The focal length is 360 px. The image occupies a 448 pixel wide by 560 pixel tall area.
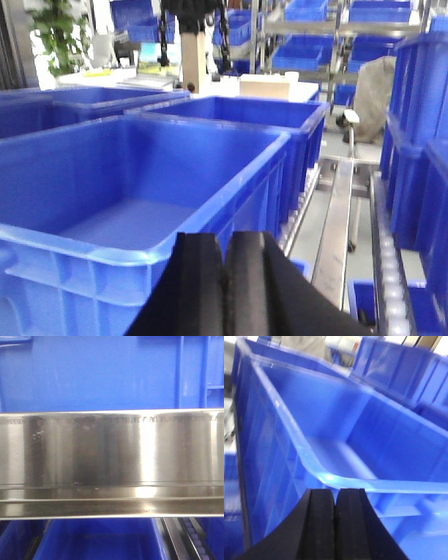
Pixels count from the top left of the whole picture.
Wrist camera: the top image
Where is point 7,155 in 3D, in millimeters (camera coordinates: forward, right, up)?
(424, -253, 16)

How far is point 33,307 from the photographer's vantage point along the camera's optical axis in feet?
0.721

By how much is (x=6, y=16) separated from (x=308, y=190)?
0.879 meters

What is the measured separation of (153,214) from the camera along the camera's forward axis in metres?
0.616

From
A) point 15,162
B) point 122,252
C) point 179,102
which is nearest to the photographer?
point 122,252

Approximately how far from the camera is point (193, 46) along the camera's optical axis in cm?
157.1

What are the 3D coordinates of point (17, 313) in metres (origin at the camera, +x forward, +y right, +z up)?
(0.220, -0.125, -0.088)

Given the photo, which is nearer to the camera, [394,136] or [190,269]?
[190,269]

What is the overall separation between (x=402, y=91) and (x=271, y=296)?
71.2cm

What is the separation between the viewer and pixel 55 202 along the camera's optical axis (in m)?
0.509

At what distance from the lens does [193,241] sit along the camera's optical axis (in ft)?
0.350

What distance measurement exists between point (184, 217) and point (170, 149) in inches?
4.75

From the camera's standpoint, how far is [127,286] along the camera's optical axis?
194 mm

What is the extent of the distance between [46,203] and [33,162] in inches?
2.58

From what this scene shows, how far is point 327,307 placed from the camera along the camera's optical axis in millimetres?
79

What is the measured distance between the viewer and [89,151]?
56.4cm

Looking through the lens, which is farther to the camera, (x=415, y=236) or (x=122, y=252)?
(x=415, y=236)
